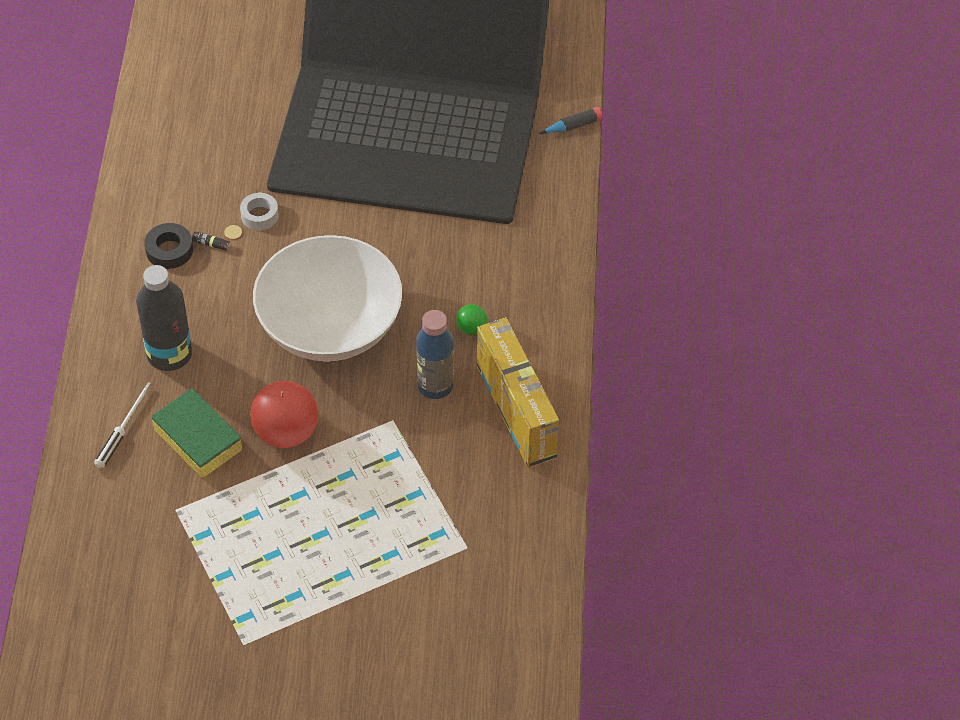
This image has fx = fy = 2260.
(1) Measure the width of the bottle located at <163, 321> from the image. Reply in plain English.
Solution: It's about 0.2 feet across.
(2) camera to the bottle located at <163, 321> distance pls
Reply in plain English.
Solution: It's 9.3 feet away.
